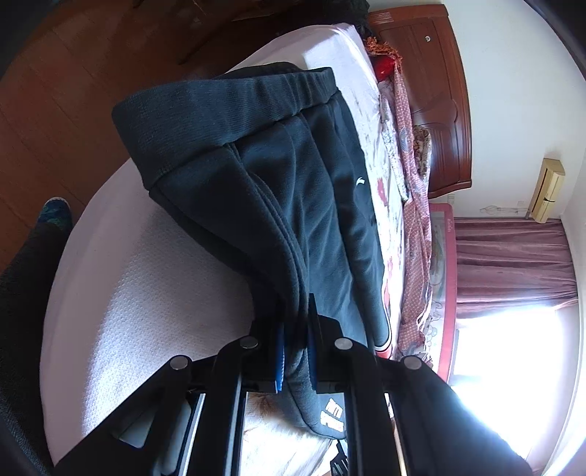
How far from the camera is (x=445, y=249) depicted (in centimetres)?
165.9

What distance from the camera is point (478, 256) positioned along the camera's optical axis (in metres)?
1.92

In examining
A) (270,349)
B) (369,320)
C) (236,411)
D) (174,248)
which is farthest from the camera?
(369,320)

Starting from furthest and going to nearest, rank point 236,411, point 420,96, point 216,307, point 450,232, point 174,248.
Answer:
point 450,232 → point 420,96 → point 216,307 → point 174,248 → point 236,411

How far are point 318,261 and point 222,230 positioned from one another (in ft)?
0.38

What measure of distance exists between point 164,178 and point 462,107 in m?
2.00

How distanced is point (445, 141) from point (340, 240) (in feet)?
6.38

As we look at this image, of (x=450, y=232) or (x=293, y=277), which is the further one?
(x=450, y=232)

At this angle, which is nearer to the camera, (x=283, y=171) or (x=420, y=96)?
(x=283, y=171)

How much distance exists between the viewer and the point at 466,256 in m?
2.02

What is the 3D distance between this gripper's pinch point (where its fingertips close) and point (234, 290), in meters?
0.04

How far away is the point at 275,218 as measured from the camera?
4.06 inches

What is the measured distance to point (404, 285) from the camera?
0.95 metres

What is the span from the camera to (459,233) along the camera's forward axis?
2.18 m

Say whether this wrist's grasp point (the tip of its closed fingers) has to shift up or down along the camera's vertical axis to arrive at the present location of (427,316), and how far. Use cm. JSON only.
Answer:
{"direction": "down", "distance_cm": 31.3}

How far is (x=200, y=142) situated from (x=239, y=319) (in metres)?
0.10

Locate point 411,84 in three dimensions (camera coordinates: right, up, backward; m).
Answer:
(0.846, 1.147, -1.121)

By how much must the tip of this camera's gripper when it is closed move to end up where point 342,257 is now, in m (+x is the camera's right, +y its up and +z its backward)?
(0.054, 0.024, -0.106)

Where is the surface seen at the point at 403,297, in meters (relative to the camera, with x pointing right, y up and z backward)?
(0.514, -0.232, -0.934)

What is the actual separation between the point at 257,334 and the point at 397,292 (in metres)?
0.80

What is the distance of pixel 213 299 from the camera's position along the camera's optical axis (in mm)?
119

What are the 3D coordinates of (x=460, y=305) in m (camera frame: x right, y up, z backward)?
(1.708, -0.594, -1.778)

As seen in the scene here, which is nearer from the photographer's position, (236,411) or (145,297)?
(236,411)

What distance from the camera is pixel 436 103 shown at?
1180 millimetres

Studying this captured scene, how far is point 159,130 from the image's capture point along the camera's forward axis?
0.06 m

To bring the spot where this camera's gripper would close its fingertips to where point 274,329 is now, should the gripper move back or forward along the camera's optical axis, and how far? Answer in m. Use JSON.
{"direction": "back", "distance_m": 0.041}
